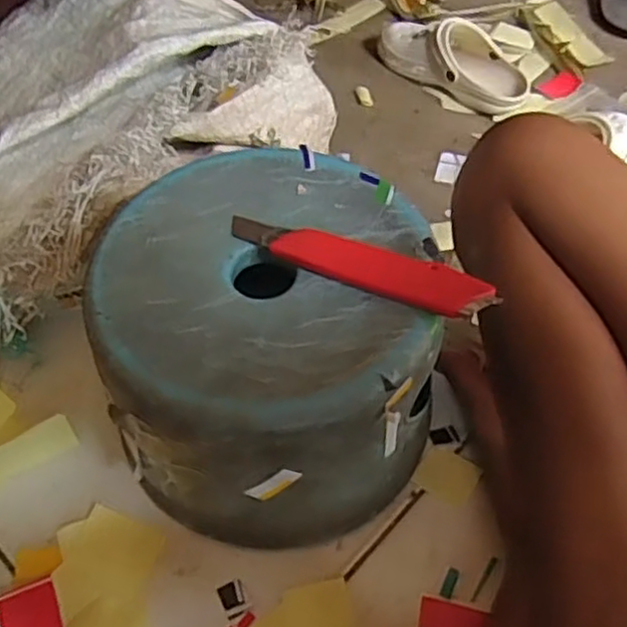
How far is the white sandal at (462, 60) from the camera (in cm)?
102.4
